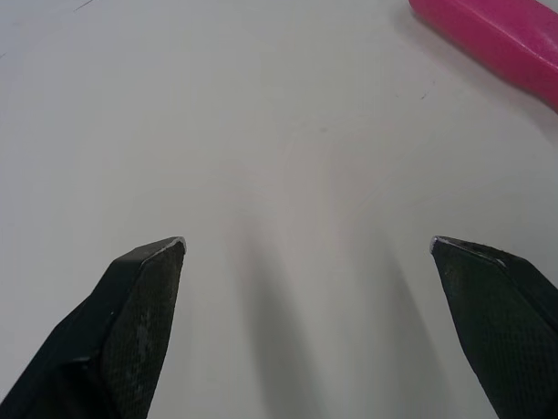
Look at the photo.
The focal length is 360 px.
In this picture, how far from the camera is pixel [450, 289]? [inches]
3.5 inches
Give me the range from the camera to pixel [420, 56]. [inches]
5.8 inches
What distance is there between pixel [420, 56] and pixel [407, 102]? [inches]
0.9 inches
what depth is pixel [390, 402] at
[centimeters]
10.7 centimeters
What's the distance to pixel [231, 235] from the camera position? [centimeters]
14.4 centimeters
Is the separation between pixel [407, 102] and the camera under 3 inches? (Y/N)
N
